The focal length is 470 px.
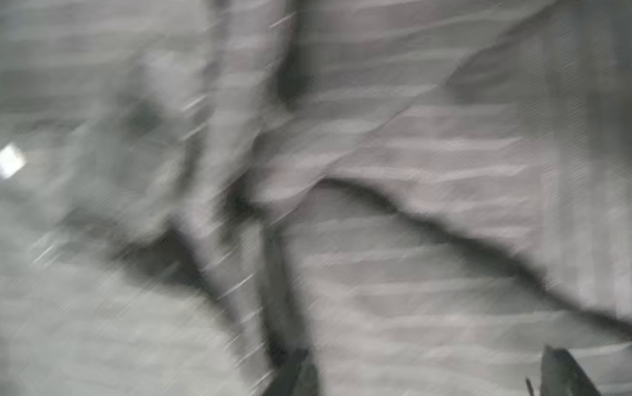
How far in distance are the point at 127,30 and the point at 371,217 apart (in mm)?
144

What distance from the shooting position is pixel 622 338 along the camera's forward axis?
16.4cm

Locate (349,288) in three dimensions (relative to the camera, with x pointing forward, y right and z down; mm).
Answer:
(212, 17, 35)

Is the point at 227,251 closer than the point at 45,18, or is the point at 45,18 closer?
the point at 227,251

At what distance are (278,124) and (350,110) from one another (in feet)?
0.111

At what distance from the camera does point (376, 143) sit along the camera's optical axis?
192mm

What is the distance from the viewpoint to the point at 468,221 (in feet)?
0.595

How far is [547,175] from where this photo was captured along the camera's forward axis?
163 mm

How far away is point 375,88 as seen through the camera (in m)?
0.187

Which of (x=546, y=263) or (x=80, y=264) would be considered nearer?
(x=546, y=263)

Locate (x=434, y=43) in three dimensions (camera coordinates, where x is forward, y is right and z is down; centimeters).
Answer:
(17.2, 4.6, -5.6)

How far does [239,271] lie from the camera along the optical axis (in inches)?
9.34

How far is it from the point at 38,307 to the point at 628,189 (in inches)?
11.81

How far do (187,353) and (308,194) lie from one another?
4.01 inches

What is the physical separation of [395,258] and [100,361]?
174mm

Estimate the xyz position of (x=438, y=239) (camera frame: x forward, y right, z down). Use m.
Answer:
(0.189, 0.050, 0.015)

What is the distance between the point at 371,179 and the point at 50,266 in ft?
0.620

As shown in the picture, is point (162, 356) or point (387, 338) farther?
point (162, 356)

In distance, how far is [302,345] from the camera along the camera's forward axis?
9.06 inches

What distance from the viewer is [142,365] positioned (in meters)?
0.278

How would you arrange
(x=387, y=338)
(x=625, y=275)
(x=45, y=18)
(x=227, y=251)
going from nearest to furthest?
1. (x=625, y=275)
2. (x=387, y=338)
3. (x=227, y=251)
4. (x=45, y=18)

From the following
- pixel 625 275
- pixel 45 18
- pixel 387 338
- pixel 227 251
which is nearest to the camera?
pixel 625 275

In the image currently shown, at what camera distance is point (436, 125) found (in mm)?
178
